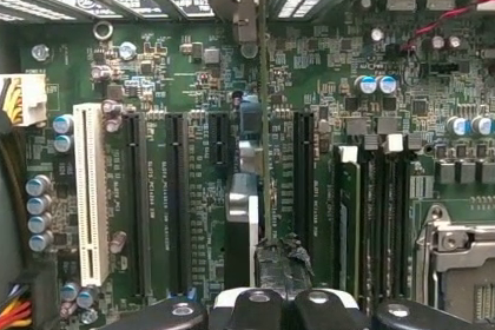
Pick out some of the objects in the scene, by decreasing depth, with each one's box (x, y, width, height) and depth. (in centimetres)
black PCIe slot: [124, 113, 27, 185], 22.7 cm
cylindrical capacitor: [75, 288, 23, 21], 22.5 cm
cylindrical capacitor: [447, 117, 22, 20], 22.2 cm
cylindrical capacitor: [471, 116, 22, 20], 22.2 cm
cylindrical capacitor: [28, 231, 25, 21], 22.1 cm
cylindrical capacitor: [27, 212, 25, 21], 22.1 cm
black RAM slot: [293, 112, 22, 144], 22.0 cm
black PCIe slot: [165, 113, 26, 182], 22.0 cm
cylindrical capacitor: [26, 194, 26, 22], 21.9 cm
cylindrical capacitor: [25, 174, 27, 23], 21.9 cm
cylindrical capacitor: [355, 75, 22, 19], 21.8 cm
cylindrical capacitor: [52, 114, 22, 20], 21.7 cm
white PCI slot: [73, 103, 37, 183], 21.1 cm

